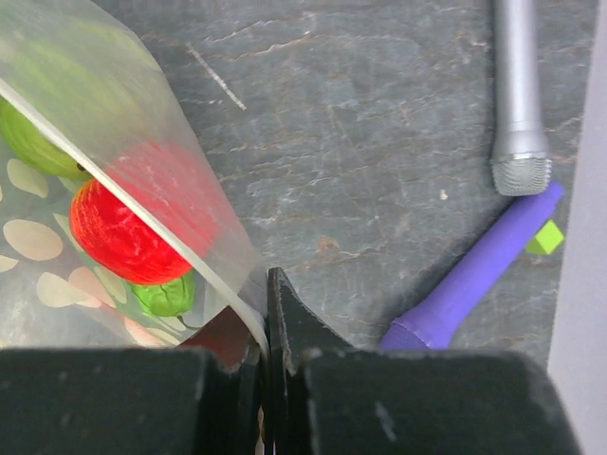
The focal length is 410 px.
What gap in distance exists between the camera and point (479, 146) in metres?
0.405

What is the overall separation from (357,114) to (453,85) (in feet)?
0.336

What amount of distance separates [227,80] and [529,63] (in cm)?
26.8

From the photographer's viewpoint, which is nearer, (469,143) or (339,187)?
(339,187)

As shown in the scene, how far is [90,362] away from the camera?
3.2 cm

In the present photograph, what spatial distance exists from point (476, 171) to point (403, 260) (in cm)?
11.3

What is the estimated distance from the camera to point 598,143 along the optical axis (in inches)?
17.61

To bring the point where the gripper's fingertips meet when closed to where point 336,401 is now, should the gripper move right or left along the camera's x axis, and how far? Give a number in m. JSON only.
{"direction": "right", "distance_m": 0.016}

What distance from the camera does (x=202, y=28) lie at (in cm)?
32.7

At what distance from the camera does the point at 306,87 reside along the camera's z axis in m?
0.354

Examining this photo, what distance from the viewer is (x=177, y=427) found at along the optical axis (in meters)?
0.030

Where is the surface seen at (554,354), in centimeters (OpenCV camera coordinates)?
(25.6, 13.1, 43.8)

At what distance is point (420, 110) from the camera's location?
386 mm

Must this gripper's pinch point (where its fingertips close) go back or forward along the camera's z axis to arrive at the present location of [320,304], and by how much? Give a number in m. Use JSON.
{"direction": "forward", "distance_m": 0.214}

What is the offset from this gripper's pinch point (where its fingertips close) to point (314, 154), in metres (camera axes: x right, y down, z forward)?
(0.022, -0.081, 0.208)

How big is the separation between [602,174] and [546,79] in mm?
116

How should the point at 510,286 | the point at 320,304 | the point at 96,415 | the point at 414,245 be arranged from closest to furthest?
the point at 96,415 → the point at 320,304 → the point at 414,245 → the point at 510,286

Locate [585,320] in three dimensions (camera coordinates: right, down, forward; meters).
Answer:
(0.286, 0.095, 0.436)

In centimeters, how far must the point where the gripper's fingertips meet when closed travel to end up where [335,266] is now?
22.1

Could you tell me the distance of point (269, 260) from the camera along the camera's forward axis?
34.8 centimetres

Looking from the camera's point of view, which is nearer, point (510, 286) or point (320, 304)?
point (320, 304)

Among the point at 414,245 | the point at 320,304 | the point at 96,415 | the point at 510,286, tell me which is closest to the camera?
the point at 96,415

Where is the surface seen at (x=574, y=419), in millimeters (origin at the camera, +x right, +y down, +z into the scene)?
(274, 195, 434)

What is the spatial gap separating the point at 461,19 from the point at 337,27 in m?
0.126

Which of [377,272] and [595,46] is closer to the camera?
[377,272]

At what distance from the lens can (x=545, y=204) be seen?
392 millimetres

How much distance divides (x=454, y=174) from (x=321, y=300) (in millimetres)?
174
